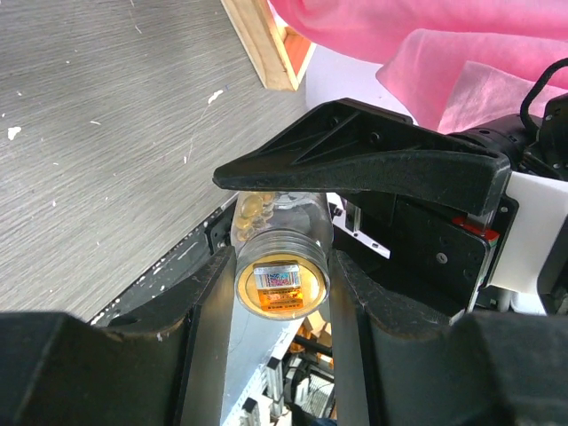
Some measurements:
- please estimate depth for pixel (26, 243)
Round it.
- Estimated at 0.27 m.
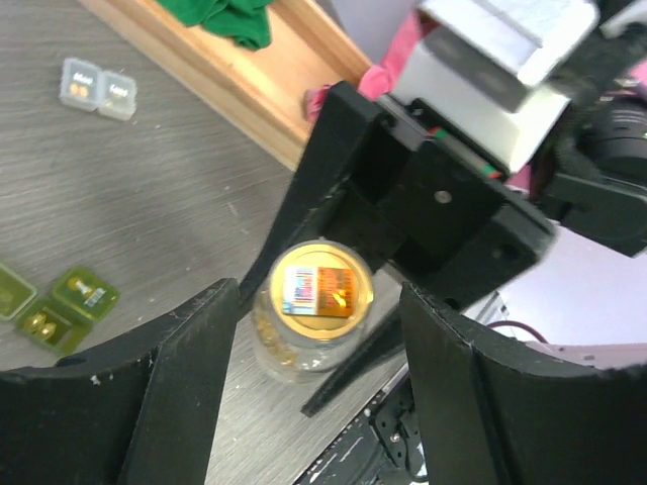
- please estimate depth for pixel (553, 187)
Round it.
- Estimated at 0.20 m.
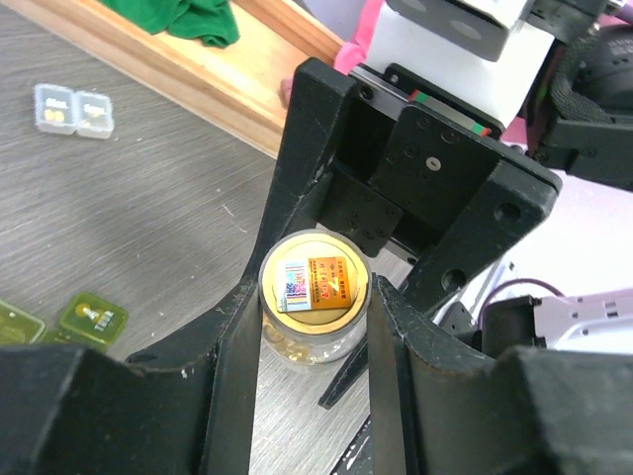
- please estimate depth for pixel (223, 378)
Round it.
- Estimated at 0.08 m.
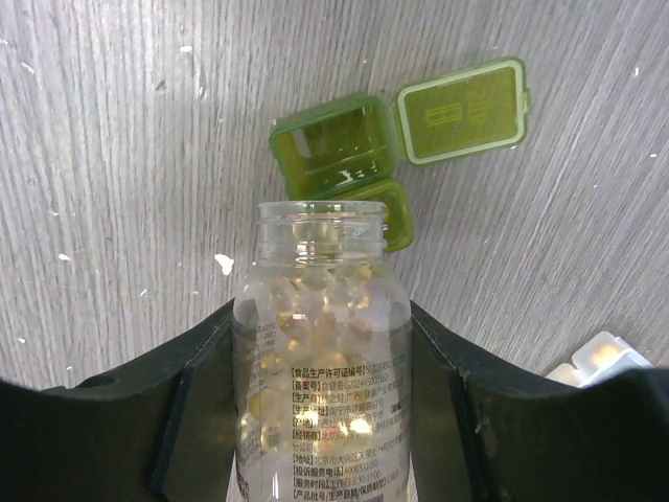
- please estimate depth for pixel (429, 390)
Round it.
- Estimated at 0.10 m.
